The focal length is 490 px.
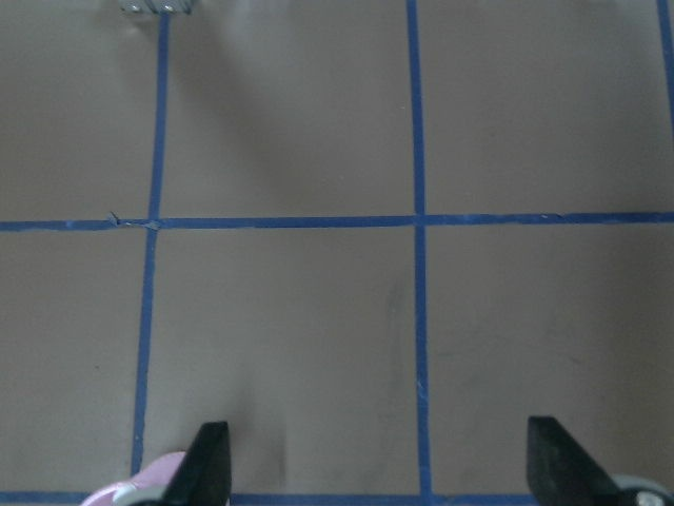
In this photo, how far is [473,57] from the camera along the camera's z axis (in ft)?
1.472

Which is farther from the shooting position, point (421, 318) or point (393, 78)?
point (393, 78)

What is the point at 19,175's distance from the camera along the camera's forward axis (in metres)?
0.455

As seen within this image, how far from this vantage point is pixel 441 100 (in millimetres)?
446

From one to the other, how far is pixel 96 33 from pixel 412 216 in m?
0.348

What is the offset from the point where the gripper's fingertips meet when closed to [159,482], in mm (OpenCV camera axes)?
(-144, 110, 198)

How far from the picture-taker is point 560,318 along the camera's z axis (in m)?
0.413

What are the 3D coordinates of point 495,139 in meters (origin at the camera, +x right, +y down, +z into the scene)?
(0.141, -0.103, 0.439)

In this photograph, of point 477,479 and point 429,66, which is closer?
point 477,479

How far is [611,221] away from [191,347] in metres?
0.383

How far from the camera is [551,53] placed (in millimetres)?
446

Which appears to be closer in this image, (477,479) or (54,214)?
(477,479)

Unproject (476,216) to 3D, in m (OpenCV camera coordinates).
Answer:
(0.122, -0.033, 0.430)

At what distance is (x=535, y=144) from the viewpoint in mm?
437

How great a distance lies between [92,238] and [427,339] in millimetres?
314

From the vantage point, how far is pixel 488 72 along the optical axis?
447 millimetres

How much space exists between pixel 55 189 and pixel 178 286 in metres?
0.150

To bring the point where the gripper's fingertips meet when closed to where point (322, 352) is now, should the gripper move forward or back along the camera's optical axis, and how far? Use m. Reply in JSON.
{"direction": "forward", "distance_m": 0.259}

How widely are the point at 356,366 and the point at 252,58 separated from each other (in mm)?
297

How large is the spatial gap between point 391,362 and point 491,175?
18.7cm

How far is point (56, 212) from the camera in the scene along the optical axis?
1.476 feet

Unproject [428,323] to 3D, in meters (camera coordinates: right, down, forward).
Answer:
(0.077, 0.058, 0.418)

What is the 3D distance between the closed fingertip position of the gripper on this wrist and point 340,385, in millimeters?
261

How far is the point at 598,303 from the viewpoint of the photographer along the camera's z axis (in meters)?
0.413

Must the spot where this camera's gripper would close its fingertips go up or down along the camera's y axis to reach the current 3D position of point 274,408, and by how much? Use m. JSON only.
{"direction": "down", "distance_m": 0.073}
